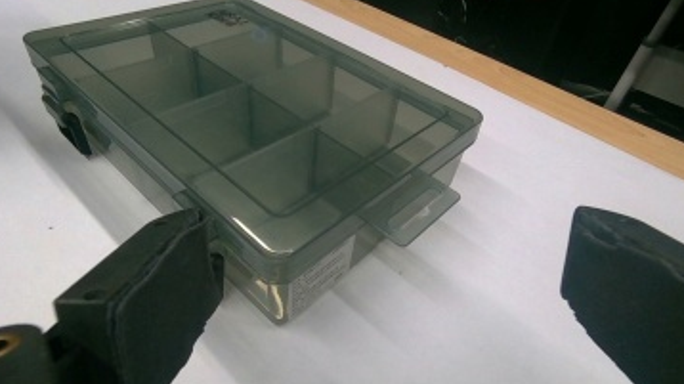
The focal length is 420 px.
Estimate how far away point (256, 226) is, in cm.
13.6
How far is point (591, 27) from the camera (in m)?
1.556
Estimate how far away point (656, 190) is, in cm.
25.2
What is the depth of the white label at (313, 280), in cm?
16.9
